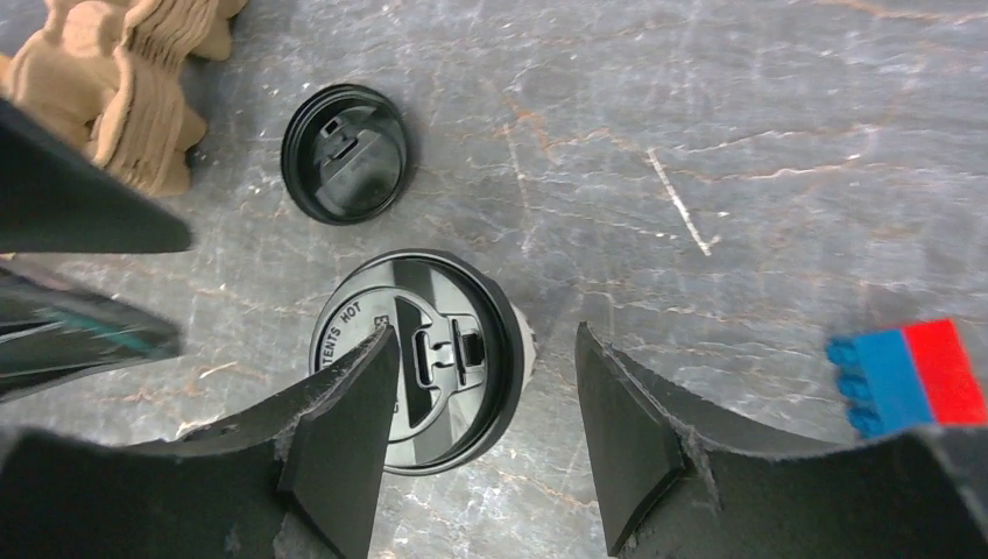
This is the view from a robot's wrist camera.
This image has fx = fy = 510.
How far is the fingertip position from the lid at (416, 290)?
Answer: 5.2cm.
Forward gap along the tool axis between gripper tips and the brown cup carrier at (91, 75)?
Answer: 24.6cm.
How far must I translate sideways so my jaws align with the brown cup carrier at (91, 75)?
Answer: Left 27.5cm.
